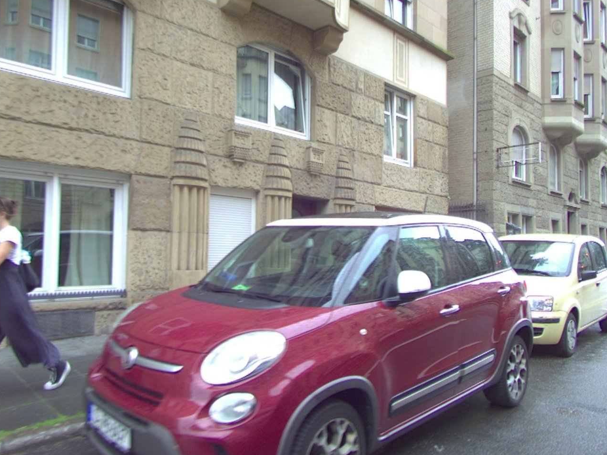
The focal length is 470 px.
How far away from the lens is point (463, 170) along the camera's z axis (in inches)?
640

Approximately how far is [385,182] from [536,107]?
10.2m

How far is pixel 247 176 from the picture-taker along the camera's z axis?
317 inches

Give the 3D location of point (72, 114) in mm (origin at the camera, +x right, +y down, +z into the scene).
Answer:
(-3017, -1427, 5891)

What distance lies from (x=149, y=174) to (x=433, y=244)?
4.43 metres

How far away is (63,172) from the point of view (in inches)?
235

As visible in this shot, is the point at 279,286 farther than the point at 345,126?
No

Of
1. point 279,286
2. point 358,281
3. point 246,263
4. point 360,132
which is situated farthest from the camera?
point 360,132

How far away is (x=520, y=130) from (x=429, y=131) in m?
6.58

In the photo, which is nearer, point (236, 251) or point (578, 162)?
point (236, 251)

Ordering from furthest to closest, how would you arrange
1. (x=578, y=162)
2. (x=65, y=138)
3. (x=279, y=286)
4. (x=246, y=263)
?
(x=578, y=162)
(x=65, y=138)
(x=279, y=286)
(x=246, y=263)

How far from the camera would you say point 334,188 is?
972 cm

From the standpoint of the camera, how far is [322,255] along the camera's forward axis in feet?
15.3

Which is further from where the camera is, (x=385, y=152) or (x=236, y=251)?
(x=385, y=152)

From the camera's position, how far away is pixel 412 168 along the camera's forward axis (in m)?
11.9

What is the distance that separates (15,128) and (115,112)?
1.34 m

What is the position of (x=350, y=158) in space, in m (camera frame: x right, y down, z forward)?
(0.96, -1.40, 10.10)

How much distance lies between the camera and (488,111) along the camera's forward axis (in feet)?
51.4

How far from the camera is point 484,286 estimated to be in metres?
3.93

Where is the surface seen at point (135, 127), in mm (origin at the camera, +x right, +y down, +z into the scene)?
(-2404, -1378, 6535)

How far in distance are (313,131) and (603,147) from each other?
60.7ft

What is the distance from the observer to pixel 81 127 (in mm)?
5986

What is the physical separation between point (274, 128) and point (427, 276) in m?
5.64
